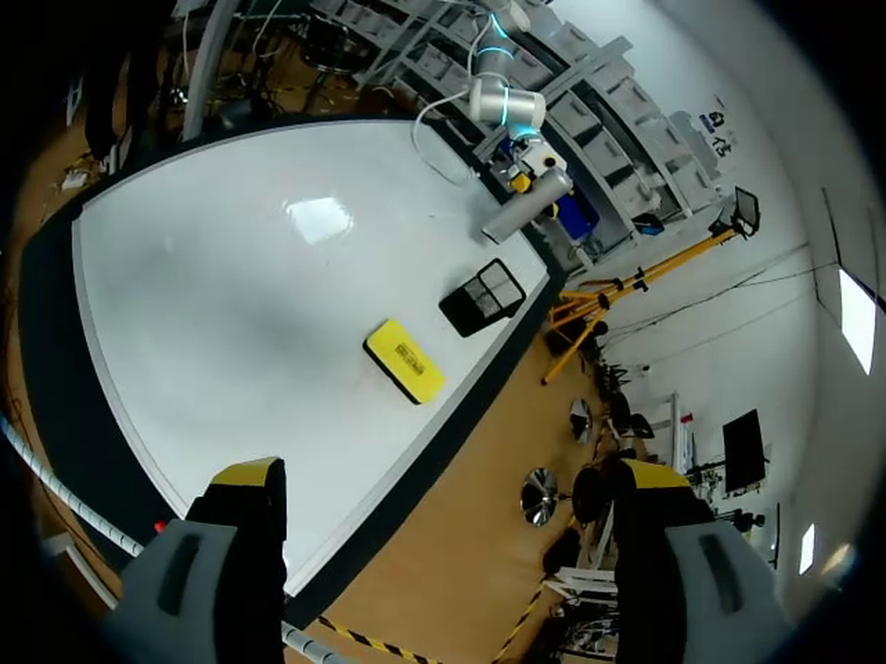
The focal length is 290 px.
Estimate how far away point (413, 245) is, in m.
0.473
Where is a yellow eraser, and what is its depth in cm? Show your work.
Location: (389, 345)
Endpoints: (377, 329), (433, 396)
Span in pixels = √((433 - 377)² + (396 - 329)²) = 87 px
True span ≈ 10.9 cm
Distance from the camera = focal length × true span / span in pixels = 290 × 10.9 / 87 = 36.3 cm
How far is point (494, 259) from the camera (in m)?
0.426
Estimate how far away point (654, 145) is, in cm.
117.0
